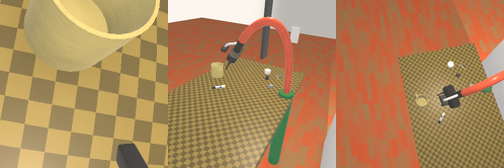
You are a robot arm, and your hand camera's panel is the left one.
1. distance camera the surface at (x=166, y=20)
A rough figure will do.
roughly 28 centimetres
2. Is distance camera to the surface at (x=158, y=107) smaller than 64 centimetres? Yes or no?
yes
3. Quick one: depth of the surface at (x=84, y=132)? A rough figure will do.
roughly 23 centimetres
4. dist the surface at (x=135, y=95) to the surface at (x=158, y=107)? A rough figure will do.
roughly 3 centimetres
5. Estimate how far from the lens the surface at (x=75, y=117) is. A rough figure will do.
roughly 23 centimetres
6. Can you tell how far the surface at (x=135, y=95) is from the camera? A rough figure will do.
roughly 25 centimetres
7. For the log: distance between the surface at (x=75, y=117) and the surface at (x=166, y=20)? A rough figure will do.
roughly 15 centimetres
